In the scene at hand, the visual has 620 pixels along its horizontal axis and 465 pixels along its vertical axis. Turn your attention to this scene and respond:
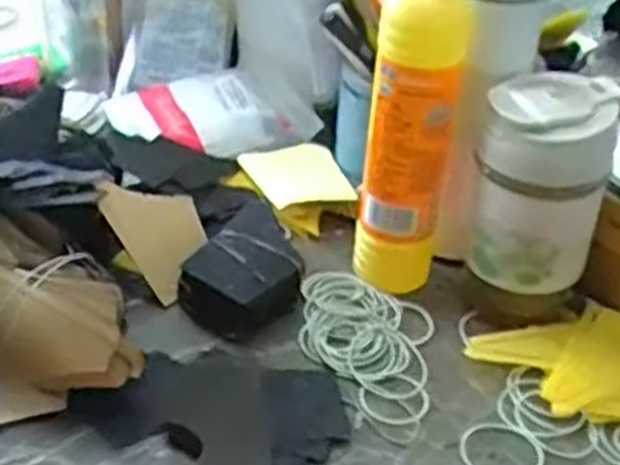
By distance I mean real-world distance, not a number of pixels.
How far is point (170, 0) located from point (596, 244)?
1.418 feet

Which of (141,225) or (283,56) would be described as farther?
(283,56)

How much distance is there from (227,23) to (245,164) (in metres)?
0.148

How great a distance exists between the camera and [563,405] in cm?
52.0

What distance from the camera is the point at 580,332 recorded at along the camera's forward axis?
57.3cm

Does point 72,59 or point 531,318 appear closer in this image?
point 531,318

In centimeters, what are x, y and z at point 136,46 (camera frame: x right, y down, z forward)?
(-15.5, -16.6, 78.4)

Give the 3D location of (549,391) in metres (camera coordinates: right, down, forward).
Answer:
(0.142, 0.094, 0.527)

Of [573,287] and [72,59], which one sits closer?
[573,287]

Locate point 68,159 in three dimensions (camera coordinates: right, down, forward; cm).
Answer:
(-15.4, -4.6, 55.9)

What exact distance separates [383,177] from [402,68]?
79 mm

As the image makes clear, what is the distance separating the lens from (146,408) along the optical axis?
510 millimetres

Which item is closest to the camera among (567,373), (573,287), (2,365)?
(2,365)

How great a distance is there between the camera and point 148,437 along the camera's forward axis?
1.645 ft

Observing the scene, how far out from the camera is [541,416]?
0.524 meters

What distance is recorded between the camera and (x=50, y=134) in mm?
581

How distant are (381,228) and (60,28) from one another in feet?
1.383

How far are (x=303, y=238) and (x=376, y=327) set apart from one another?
0.106m

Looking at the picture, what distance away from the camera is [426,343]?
1.888 ft

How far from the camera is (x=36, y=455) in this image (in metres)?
0.489

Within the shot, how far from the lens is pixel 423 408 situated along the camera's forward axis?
530 mm

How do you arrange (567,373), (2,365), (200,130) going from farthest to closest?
(200,130) → (567,373) → (2,365)

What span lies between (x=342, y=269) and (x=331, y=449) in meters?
0.174
